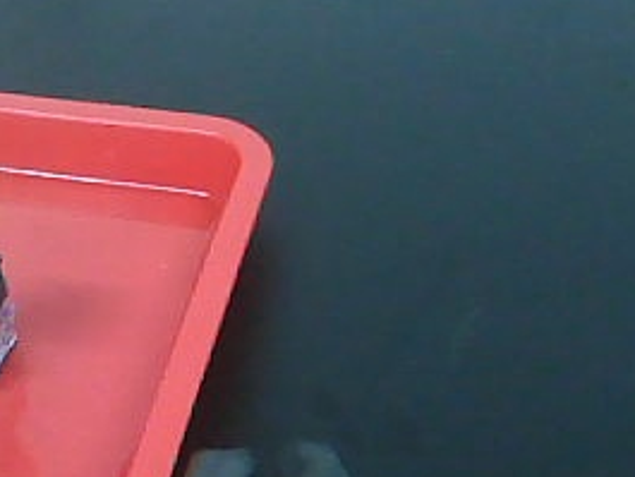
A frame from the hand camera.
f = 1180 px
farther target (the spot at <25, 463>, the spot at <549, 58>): The spot at <549, 58>
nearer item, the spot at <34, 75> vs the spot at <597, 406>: The spot at <597, 406>
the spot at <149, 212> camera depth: 21.4 inches
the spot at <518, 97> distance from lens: 25.0 inches
